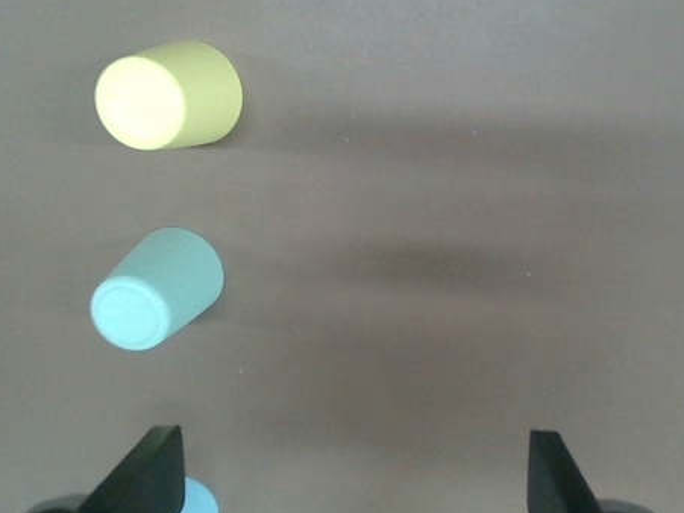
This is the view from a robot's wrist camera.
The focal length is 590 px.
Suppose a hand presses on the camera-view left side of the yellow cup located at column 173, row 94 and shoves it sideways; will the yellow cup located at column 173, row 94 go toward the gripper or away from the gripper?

Toward the gripper.

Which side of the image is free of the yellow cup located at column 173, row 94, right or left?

Right.

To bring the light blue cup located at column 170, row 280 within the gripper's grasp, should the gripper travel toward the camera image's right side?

No.

